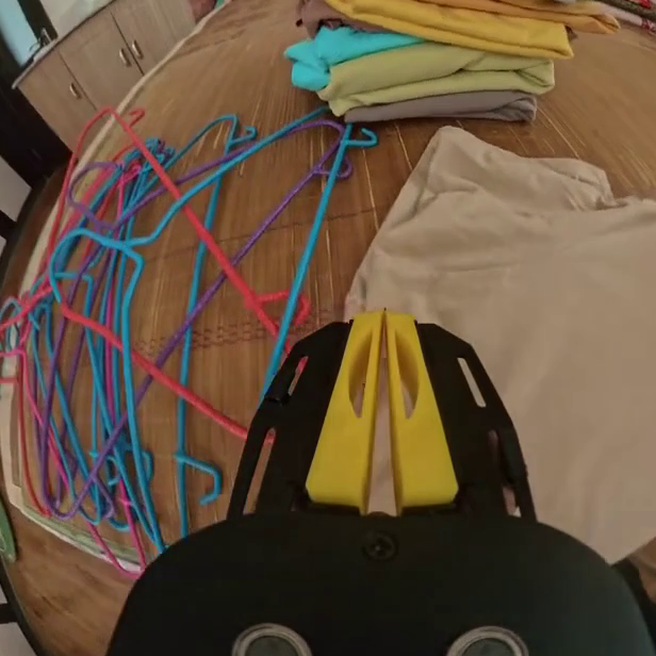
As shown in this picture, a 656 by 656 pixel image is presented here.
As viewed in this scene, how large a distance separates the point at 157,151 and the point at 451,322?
1.355ft

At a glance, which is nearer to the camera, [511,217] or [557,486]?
[557,486]

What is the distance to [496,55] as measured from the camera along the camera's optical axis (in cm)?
18.3

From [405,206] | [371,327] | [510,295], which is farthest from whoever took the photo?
[405,206]

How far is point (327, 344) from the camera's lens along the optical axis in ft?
0.339

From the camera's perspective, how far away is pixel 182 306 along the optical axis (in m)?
0.246

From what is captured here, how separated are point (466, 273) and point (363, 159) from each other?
163 millimetres

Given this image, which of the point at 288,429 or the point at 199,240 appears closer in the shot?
the point at 288,429

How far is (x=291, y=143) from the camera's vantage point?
293mm

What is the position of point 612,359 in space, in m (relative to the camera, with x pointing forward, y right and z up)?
(0.132, 0.176, -0.023)

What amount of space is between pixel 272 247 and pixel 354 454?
206mm

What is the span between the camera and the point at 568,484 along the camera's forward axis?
11.9cm

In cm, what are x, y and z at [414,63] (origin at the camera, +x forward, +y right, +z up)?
(20.3, 6.7, 24.3)

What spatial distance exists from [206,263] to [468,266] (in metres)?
0.213

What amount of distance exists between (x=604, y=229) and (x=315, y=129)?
30.5cm

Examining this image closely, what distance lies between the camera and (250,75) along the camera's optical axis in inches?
15.64

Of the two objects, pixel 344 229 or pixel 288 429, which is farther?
pixel 344 229

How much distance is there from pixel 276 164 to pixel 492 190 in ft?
0.695

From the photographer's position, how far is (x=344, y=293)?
21.6 cm

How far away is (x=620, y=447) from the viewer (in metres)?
0.114

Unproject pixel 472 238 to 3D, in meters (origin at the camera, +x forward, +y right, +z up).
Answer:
(0.183, 0.097, 0.062)

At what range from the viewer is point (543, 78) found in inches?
7.48

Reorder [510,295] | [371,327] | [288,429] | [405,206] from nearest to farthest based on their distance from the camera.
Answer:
[288,429]
[371,327]
[510,295]
[405,206]
